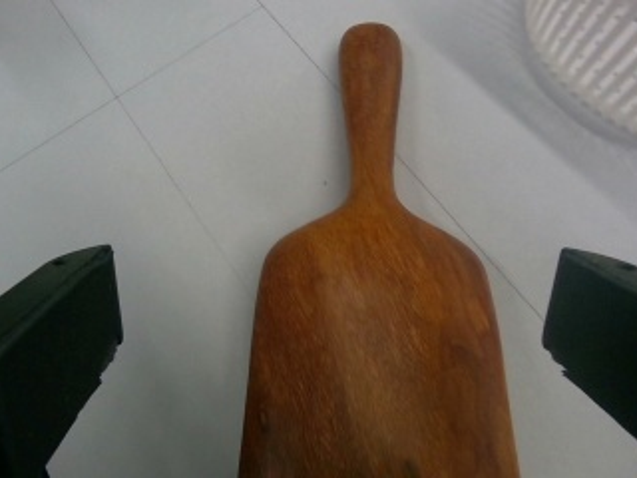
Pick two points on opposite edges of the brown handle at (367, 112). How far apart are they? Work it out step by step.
True size ≈ 2.2 cm
Edges: (345, 112), (397, 112)
Apparent size = 397 - 345 = 52 px
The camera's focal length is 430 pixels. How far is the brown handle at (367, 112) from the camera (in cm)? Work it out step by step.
Distance = focal length · true size / apparent size = 430 · 2.2 / 52 = 18.2 cm
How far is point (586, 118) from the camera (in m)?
0.199
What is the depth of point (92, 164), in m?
0.215
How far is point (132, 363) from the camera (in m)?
0.186
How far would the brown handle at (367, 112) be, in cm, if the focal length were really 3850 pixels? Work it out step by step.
Distance = focal length · true size / apparent size = 3850 · 2.2 / 52 = 162.9 cm
